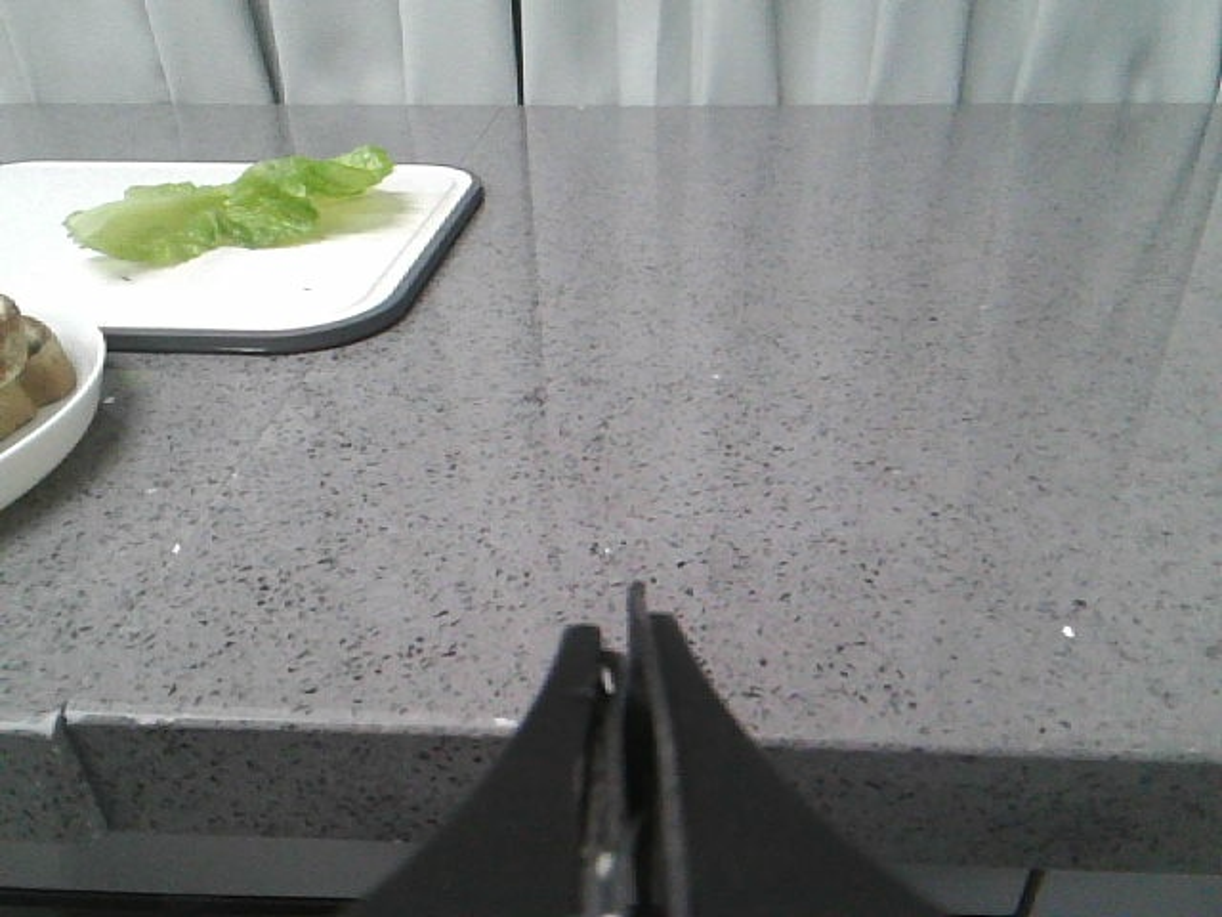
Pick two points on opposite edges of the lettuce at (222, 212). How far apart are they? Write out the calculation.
Real span ≈ 13.8 cm
Edge pixels: (76, 242), (376, 182)
Apparent span = √((376 - 76)² + (242 - 182)²) = 306 px
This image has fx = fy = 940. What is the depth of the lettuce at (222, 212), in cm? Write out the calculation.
Depth = focal length × real span / apparent span = 940 × 13.8 / 306 = 42.4 cm
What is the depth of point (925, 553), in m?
0.249
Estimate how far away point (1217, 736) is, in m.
0.196
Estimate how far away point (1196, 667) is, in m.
0.213
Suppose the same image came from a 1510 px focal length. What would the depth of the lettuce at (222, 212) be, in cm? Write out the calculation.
Depth = focal length × real span / apparent span = 1510 × 13.8 / 306 = 68.1 cm
